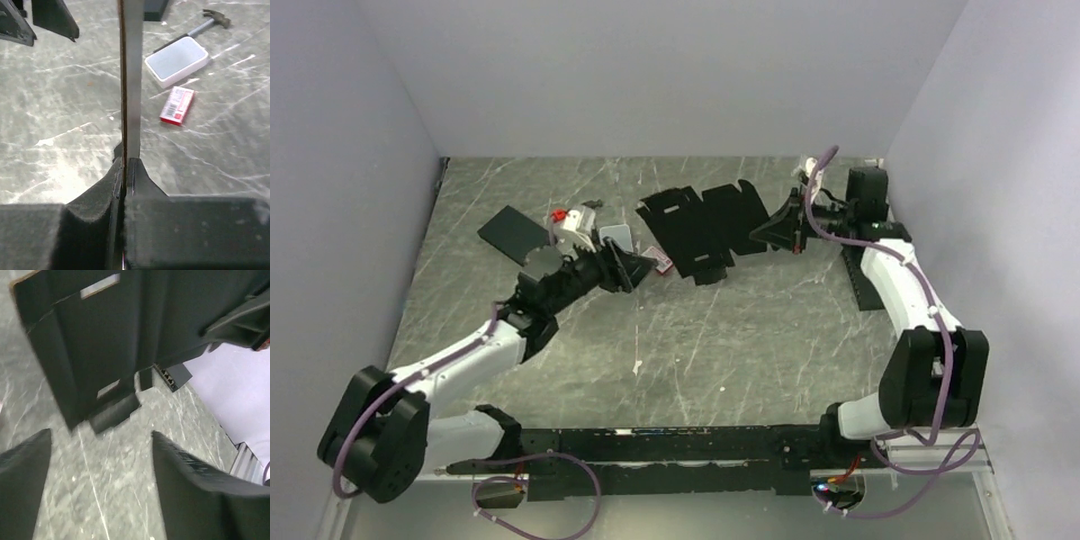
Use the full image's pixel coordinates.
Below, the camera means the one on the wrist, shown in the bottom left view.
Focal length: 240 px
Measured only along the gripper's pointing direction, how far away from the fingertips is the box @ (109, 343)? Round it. About 0.09 meters along the axis.
